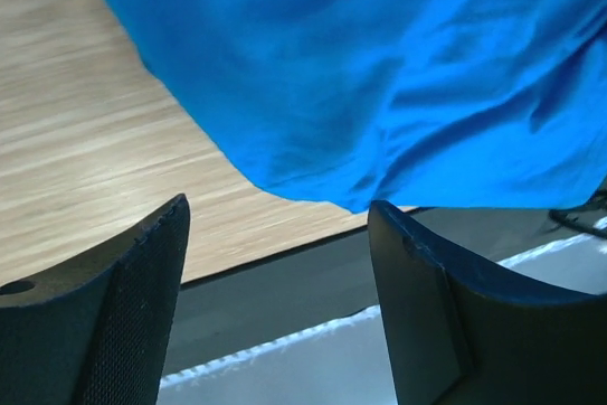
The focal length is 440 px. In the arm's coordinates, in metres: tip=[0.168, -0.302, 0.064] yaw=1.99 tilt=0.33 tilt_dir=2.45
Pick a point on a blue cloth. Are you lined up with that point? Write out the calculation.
Blue cloth: pixel (406, 44)
Where the gripper would land: (255, 139)
Offset right in the image: about 0.050 m
Offset up in the image: about 0.041 m
Image right, in the arm's axes = (cos(yaw), sin(yaw)) = (cos(1.99), sin(1.99)) = (-0.407, 0.913)
Image up, in the arm's axes = (-sin(yaw), cos(yaw)) = (-0.913, -0.407)
Move = offset right * image right + offset up * image up = 0.050 * (-0.407, 0.913) + 0.041 * (-0.913, -0.407) = (-0.058, 0.029) m
Goal = tip + move = (0.168, -0.302) + (-0.058, 0.029) = (0.110, -0.273) m
Distance to move = sqrt((-0.058)^2 + 0.029^2) = 0.065 m
Lined up (within 0.02 m)? 0.065 >= 0.02, so no
